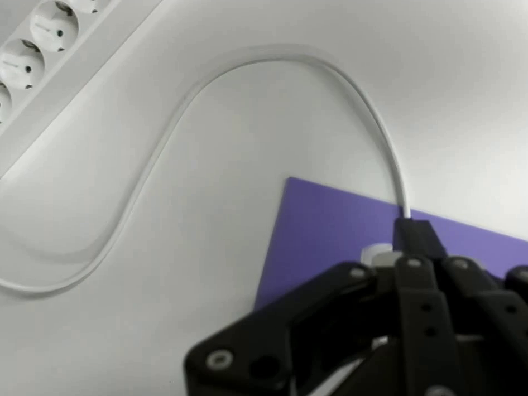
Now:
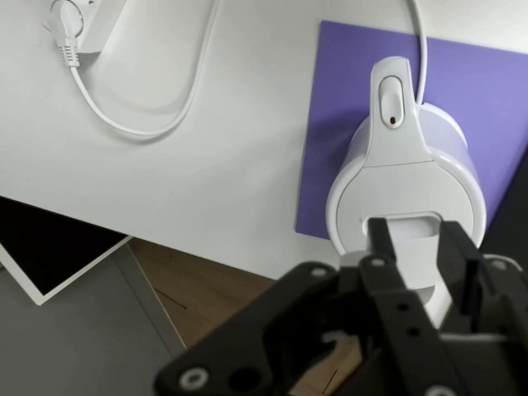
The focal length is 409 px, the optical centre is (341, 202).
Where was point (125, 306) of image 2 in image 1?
out of view
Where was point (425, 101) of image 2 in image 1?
hidden
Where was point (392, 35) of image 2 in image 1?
[371, 203]
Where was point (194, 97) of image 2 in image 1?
[113, 247]
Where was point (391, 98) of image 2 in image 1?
hidden
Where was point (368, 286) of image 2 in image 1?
on the gripper
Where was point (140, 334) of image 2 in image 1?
out of view
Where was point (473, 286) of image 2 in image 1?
on the gripper
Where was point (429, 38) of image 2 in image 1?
[415, 211]
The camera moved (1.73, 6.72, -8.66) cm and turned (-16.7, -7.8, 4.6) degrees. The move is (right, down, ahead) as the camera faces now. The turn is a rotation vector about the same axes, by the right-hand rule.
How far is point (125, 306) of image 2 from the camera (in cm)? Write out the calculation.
Match in image 1: out of view, so can't triangulate
Estimated depth ≈ 138.6 cm
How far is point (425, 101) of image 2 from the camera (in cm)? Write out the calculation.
Match in image 1: hidden, so can't triangulate
Estimated depth ≈ 45.0 cm
